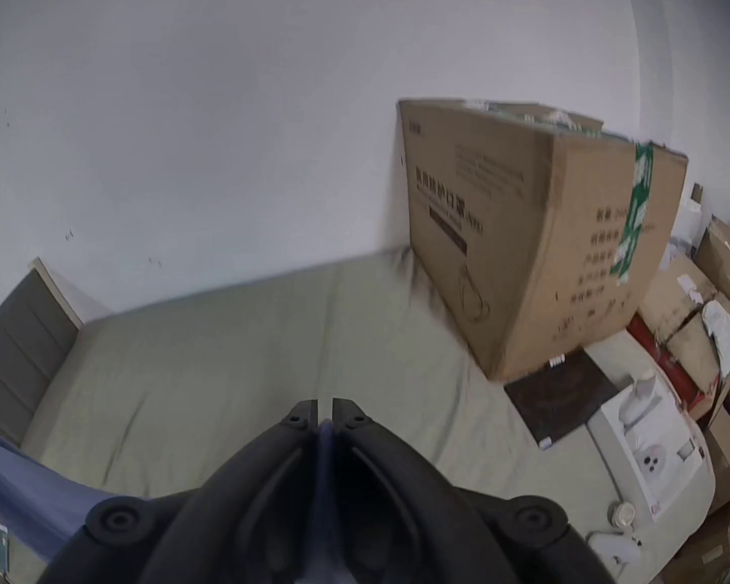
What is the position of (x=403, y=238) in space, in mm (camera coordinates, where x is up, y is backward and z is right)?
(191, -1019, 141)

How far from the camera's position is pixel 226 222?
0.831m

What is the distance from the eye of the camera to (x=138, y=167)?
636 mm

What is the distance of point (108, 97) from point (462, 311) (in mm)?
1171

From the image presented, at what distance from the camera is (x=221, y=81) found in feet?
1.890

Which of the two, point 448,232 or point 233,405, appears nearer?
point 233,405

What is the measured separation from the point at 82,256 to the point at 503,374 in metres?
1.412

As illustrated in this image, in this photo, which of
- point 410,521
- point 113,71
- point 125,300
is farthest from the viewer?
point 125,300

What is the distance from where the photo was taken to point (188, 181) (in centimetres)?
71.8

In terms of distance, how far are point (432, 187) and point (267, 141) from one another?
0.482m

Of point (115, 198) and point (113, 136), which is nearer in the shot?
point (113, 136)

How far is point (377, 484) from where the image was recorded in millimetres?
65

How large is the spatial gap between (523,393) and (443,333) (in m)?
0.247

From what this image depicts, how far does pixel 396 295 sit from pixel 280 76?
0.702 metres

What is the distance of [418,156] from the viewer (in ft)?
2.412

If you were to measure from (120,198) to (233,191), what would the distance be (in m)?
0.400

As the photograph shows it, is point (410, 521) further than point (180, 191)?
No

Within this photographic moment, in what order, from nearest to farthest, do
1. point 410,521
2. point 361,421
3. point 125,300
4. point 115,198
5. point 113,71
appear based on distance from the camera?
point 410,521, point 361,421, point 113,71, point 115,198, point 125,300

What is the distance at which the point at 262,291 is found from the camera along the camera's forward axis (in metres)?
0.907

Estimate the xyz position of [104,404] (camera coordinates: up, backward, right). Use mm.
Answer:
(-340, -554, -738)

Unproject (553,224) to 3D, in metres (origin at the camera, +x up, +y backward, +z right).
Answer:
(0.093, -0.356, 0.274)

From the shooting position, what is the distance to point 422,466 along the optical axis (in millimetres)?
68

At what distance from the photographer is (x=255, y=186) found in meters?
0.790
